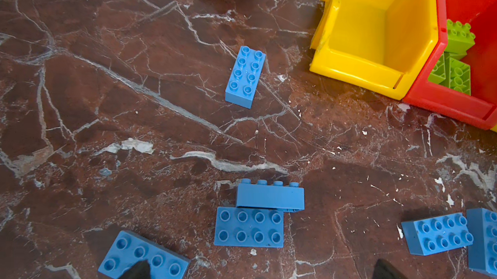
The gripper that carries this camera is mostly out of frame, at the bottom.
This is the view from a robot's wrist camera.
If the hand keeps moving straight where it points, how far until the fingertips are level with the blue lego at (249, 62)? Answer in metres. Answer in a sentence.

Projected onto the approach axis, the distance from the fingertips to the blue lego at (249, 62) comes to 0.218 metres.

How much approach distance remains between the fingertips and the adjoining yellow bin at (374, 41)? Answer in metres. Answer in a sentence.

The forward distance from the fingertips along the gripper's axis to the adjoining yellow bin at (374, 41) is 0.297 metres.

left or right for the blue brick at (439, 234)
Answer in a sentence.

For alignment with the blue brick at (439, 234), the direction of travel is right.

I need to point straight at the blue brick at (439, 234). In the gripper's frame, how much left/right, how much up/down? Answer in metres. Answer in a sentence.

To center the blue brick at (439, 234) on the tool axis, the gripper moves 0.192 metres to the right and 0.097 metres down.

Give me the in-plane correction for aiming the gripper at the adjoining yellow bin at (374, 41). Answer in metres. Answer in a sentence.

The gripper is lined up with the adjoining yellow bin at (374, 41) once it moves 0.171 metres to the right and 0.069 metres up.

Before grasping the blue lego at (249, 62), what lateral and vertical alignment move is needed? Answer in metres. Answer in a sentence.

Pointing the fingers straight at the blue lego at (249, 62) calls for a shift of 0.009 metres to the left and 0.052 metres up.

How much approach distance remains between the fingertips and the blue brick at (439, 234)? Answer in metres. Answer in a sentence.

Only counting the approach direction, the blue brick at (439, 234) is forward of the fingertip plane by 0.110 metres.

